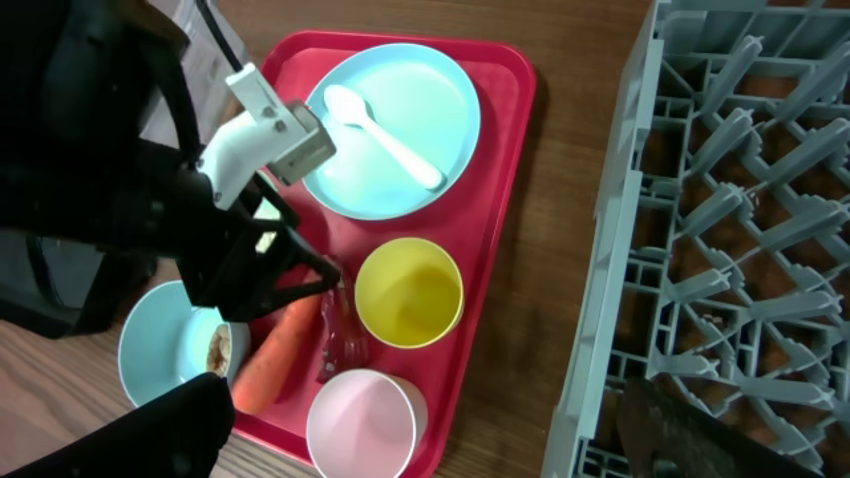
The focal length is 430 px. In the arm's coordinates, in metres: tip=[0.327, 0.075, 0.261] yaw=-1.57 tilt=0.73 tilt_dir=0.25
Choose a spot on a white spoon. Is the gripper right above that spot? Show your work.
White spoon: at (401, 152)
Spot straight below the gripper: (493, 369)
Offset right in the picture ≈ -0.077 m
Offset up in the picture ≈ 0.196 m
Picture right, in the arm's axes = (cos(yaw), sin(yaw)) = (cos(-1.57), sin(-1.57)) = (0.001, -1.000)
Picture up, in the arm's axes = (-sin(yaw), cos(yaw)) = (1.000, 0.001)
Move = offset right · picture right + offset up · picture up = -0.077 · (0.001, -1.000) + 0.196 · (1.000, 0.001) = (0.196, 0.077) m
Goal = tip + move = (0.327, 0.075) + (0.196, 0.077) = (0.523, 0.152) m
Distance to move = √(0.196² + 0.077²) = 0.211 m
Lined up (within 0.02 m)? 0.211 ≥ 0.02, so no
